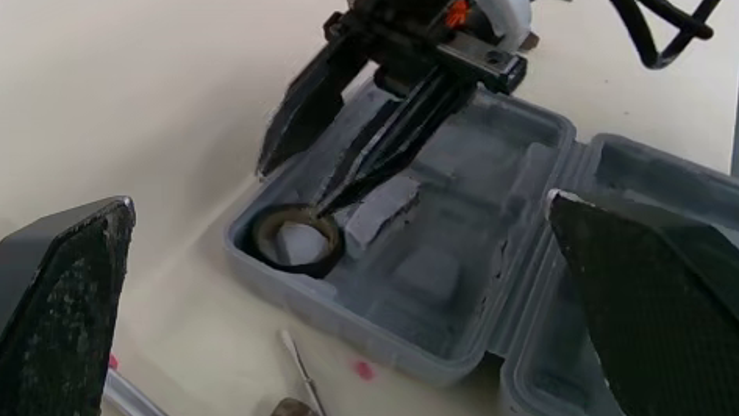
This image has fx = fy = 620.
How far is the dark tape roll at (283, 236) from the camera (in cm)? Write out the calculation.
True span ≈ 4.4 cm
Opposite edges: (248, 230), (344, 247)
Span in the image = √((344 − 248)² + (247 − 230)²) = 97 px
Distance = focal length × true span / span in the image = 620 × 4.4 / 97 = 28.1 cm
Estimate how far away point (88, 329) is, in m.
0.08
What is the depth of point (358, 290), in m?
0.26
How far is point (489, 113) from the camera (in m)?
0.37
